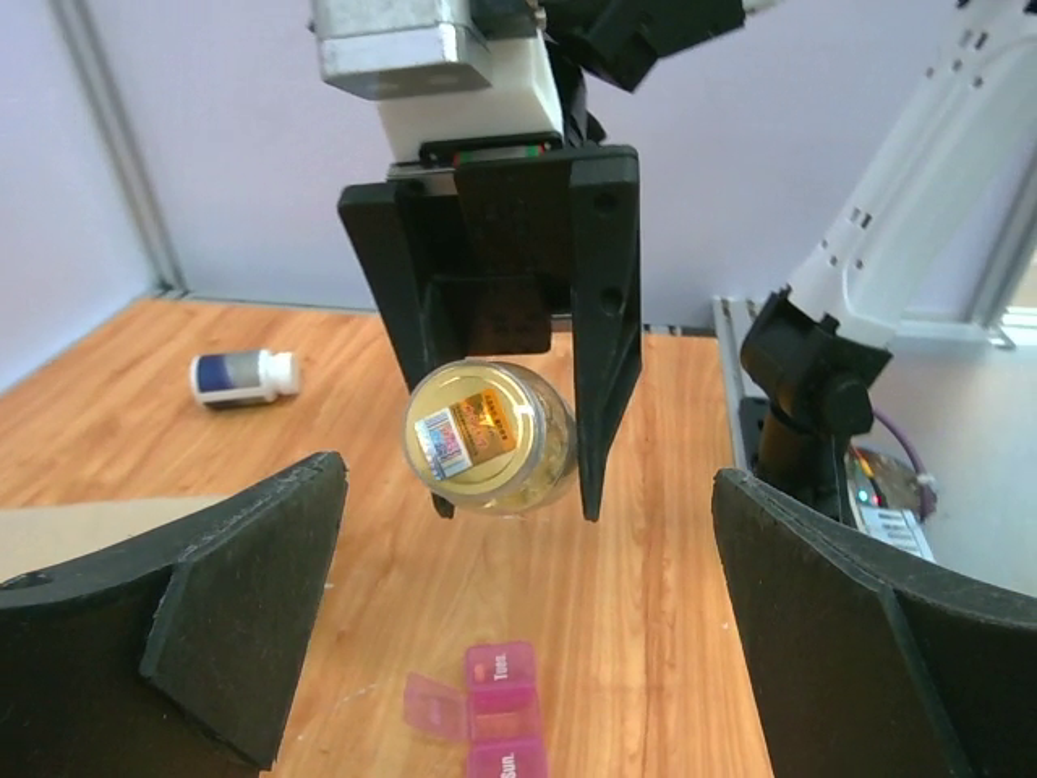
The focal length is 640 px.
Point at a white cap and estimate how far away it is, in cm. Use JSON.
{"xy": [285, 373], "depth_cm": 59.2}
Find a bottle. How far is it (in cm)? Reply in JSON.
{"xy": [486, 436], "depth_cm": 17.5}
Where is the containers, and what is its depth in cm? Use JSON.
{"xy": [499, 723], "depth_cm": 34.4}
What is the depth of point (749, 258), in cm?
73.6
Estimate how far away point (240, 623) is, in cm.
9.8
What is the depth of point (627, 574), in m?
0.437
